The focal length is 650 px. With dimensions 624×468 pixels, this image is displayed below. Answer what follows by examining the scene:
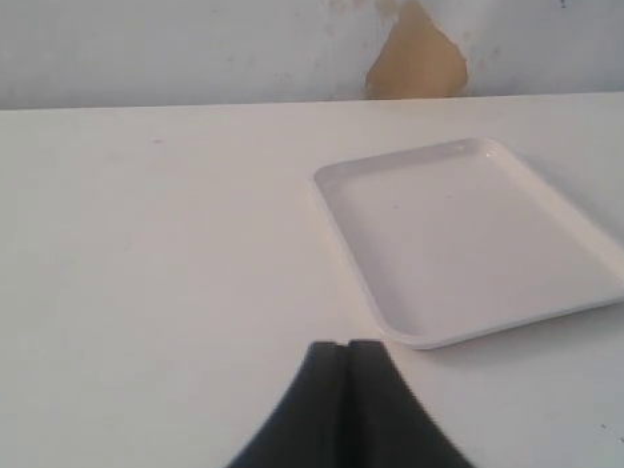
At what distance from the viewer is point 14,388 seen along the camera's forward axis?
1.294ft

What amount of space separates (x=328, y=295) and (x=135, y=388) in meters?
0.134

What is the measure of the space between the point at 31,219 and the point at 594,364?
44.1 cm

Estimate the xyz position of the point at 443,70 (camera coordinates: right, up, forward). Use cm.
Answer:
(14.7, 18.4, 72.4)

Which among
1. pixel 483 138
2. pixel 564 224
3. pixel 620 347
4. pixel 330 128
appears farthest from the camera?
pixel 330 128

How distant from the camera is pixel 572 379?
367 mm

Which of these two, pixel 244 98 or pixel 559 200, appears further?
pixel 244 98

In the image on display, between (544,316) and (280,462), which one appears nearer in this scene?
(280,462)

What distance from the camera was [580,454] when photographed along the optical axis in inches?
12.84

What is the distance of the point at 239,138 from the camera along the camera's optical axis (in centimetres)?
67.0

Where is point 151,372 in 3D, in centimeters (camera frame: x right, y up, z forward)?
(-9.4, -8.1, 39.7)

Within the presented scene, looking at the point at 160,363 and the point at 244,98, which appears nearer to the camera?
the point at 160,363

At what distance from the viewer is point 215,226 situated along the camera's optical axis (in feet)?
1.734

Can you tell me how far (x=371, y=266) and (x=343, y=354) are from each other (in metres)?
0.360

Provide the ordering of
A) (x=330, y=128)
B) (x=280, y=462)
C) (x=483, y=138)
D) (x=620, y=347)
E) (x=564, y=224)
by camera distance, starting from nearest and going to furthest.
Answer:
1. (x=280, y=462)
2. (x=620, y=347)
3. (x=564, y=224)
4. (x=483, y=138)
5. (x=330, y=128)

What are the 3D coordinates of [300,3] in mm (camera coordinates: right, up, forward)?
(-12, 244, 686)

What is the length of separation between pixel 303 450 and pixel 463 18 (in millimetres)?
684

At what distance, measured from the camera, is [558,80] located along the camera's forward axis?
2.362 feet

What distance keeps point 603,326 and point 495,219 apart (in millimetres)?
130

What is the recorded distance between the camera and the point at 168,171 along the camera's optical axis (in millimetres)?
616

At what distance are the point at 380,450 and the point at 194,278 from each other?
1.317 feet

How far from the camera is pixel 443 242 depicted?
1.595 ft

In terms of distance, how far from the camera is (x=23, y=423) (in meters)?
0.371
